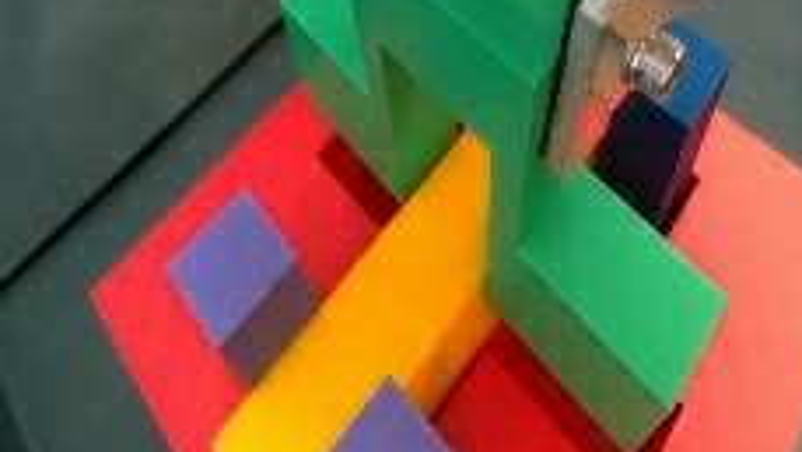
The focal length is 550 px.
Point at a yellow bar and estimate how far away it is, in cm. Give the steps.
Position in the image: (415, 310)
Opposite edges: (320, 311), (442, 394)
Size in the image = √((442 − 320)² + (394 − 311)²) = 148 px
Real size ≈ 4.8 cm
Depth = focal length × real size / size in the image = 550 × 4.8 / 148 = 17.8 cm
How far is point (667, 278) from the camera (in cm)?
15.8
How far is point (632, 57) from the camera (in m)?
0.11
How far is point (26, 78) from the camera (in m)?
0.30
